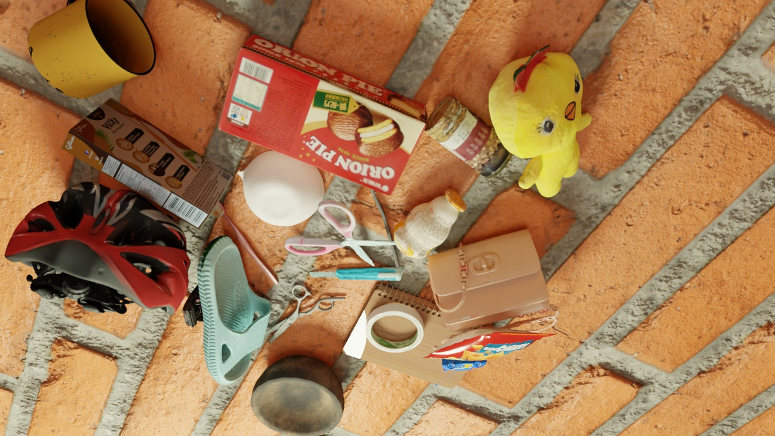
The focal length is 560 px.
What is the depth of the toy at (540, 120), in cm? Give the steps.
Edges: (546, 45), (546, 197)
Actual size ≈ 18.2 cm
Size in the image = 197 − 45 = 152 px
Distance from the camera = focal length × actual size / size in the image = 560 × 18.2 / 152 = 67.1 cm
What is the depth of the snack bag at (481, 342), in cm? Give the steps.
Edges: (425, 356), (553, 334)
Actual size ≈ 18.8 cm
Size in the image = √((553 − 425)² + (356 − 334)²) = 130 px
Distance from the camera = focal length × actual size / size in the image = 560 × 18.8 / 130 = 81.0 cm
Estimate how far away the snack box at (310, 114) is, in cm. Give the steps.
Edges: (230, 79), (412, 151)
Actual size ≈ 24.5 cm
Size in the image = √((412 − 230)² + (151 − 79)²) = 196 px
Distance from the camera = focal length × actual size / size in the image = 560 × 24.5 / 196 = 70.0 cm
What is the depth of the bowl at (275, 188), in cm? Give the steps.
Edges: (242, 188), (324, 188)
Actual size ≈ 11.4 cm
Size in the image = 324 − 242 = 82 px
Distance from the camera = focal length × actual size / size in the image = 560 × 11.4 / 82 = 77.9 cm
